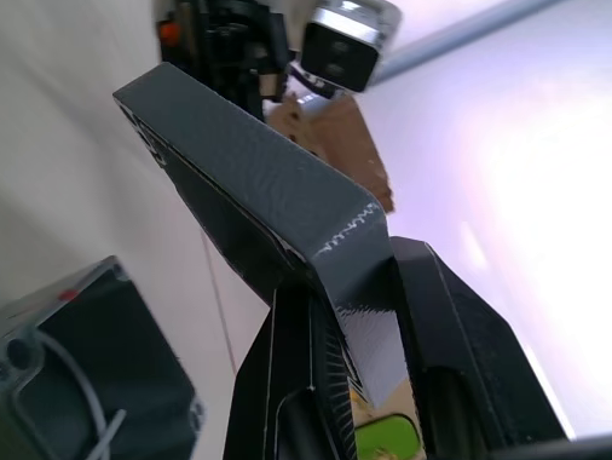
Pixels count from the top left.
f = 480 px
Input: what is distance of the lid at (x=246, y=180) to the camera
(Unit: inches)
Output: 3.0 in.
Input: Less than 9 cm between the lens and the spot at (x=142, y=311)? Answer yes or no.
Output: No.
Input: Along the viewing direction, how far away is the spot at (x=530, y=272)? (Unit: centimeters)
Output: 78.6 cm.
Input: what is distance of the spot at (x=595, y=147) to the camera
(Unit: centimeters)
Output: 78.7 cm.
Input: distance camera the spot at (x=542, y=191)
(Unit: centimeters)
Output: 79.6 cm.
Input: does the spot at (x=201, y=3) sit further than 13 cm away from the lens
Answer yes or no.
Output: Yes.
